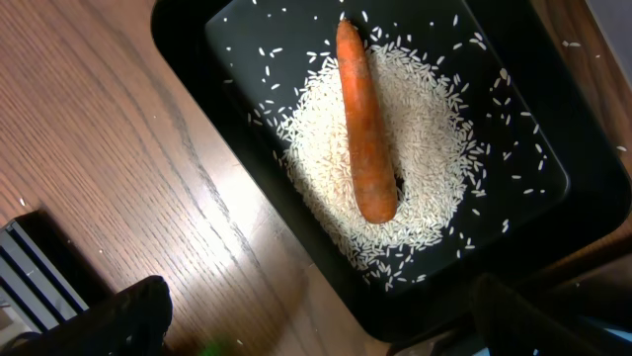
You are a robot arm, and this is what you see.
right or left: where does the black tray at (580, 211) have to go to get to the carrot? left
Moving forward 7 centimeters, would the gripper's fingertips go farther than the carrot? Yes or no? No.
